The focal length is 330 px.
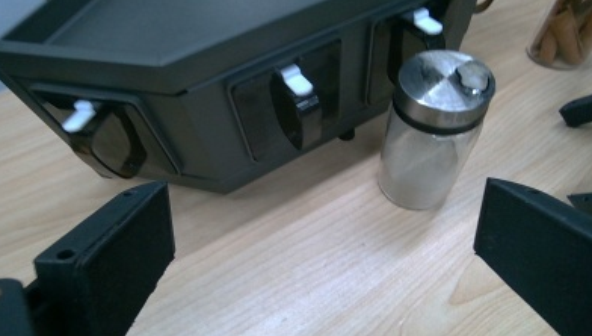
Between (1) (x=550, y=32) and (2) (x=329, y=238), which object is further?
(1) (x=550, y=32)

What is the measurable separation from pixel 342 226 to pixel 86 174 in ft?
0.85

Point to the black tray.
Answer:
[195,74]

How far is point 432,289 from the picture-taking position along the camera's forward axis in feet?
0.77

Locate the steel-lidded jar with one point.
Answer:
(434, 130)

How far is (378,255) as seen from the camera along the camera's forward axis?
25.2 centimetres

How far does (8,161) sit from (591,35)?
2.118 feet

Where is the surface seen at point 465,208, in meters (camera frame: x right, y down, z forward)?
(0.139, 0.033, 0.270)

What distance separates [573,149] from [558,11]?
0.16 m

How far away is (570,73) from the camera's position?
14.84 inches

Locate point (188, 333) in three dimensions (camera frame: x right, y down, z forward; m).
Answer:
(-0.076, 0.116, 0.225)

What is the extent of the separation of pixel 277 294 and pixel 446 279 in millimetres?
123

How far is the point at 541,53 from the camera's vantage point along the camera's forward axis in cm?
38.7

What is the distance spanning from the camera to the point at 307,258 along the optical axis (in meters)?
0.25

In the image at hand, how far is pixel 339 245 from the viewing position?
10.21 inches

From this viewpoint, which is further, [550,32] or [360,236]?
[550,32]

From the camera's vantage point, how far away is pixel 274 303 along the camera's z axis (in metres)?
0.23

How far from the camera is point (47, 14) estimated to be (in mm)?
281

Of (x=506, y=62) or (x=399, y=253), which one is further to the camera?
(x=506, y=62)
